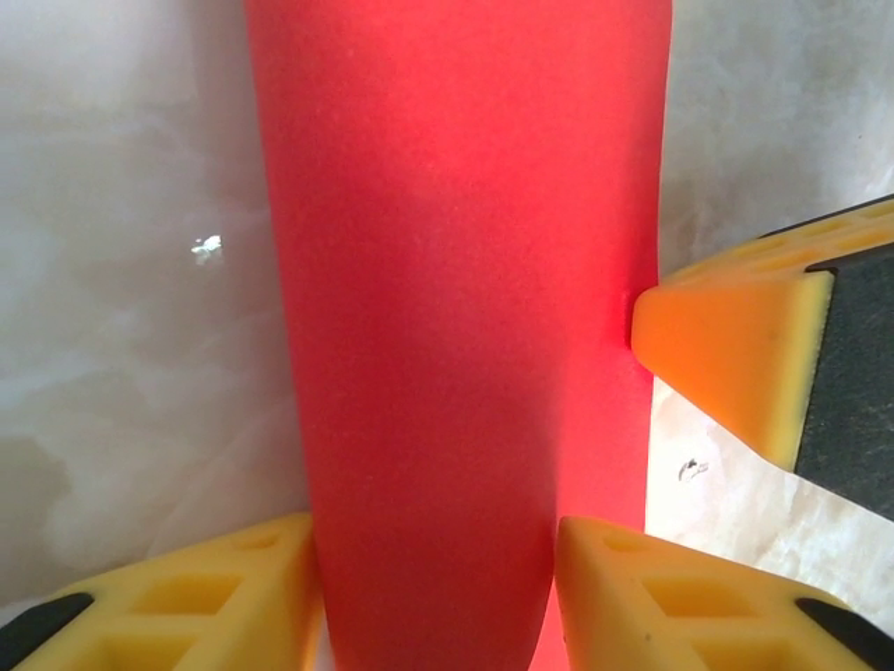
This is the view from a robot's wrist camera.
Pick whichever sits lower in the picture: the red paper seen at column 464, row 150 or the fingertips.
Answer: In the picture, the fingertips appear lower than the red paper seen at column 464, row 150.
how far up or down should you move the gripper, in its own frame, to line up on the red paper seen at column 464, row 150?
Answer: 0.062 m up.
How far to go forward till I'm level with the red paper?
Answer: Roughly 0.008 m ahead of the tips.
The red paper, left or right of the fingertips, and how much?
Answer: Probably 0.003 m to the right.
